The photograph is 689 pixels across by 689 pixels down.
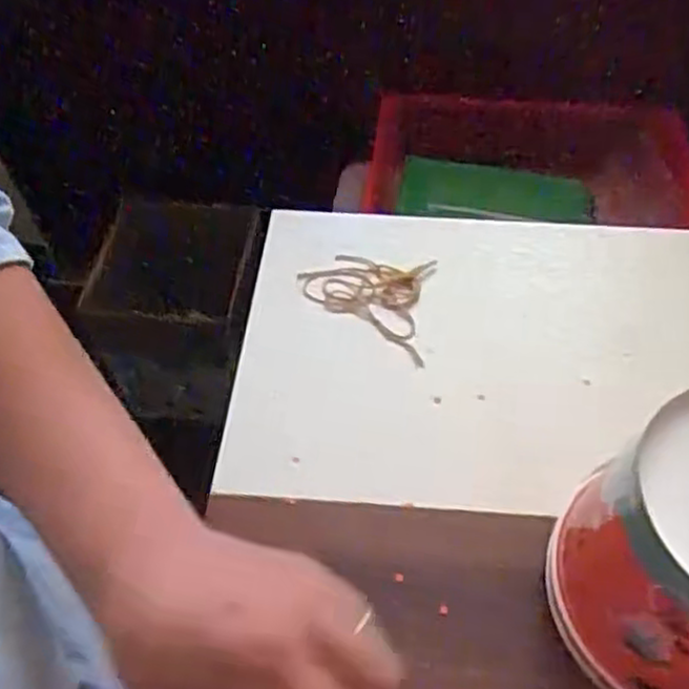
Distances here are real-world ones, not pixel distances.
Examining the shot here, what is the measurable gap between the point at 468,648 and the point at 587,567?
0.307 feet

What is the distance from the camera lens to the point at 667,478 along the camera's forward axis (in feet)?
1.27

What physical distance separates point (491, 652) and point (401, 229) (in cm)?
36.2

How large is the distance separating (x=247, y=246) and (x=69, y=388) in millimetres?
322

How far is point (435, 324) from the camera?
2.076 ft

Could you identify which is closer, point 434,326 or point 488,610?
point 488,610

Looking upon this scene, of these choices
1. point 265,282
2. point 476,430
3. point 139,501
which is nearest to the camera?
point 139,501

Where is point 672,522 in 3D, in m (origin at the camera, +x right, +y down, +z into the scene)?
(0.163, 0.087, 0.374)

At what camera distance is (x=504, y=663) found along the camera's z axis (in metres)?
0.48

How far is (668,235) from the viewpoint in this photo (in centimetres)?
68.9

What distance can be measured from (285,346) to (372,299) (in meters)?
0.08

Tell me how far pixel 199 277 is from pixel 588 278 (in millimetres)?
345

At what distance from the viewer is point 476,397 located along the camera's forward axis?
591mm

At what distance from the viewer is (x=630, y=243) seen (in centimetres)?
68.3

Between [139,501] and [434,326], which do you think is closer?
[139,501]

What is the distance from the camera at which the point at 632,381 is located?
0.60 m

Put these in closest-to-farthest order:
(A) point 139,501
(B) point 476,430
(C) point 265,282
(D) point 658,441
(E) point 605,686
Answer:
1. (A) point 139,501
2. (D) point 658,441
3. (E) point 605,686
4. (B) point 476,430
5. (C) point 265,282

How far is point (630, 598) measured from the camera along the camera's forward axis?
15.59 inches

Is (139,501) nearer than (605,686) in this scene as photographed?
Yes

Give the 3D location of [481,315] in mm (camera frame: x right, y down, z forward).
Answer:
(118, -26, 640)

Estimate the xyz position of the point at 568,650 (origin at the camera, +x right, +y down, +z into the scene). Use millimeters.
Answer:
(137, 184, 465)

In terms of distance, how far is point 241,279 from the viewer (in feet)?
2.17

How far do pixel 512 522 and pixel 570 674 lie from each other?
100mm
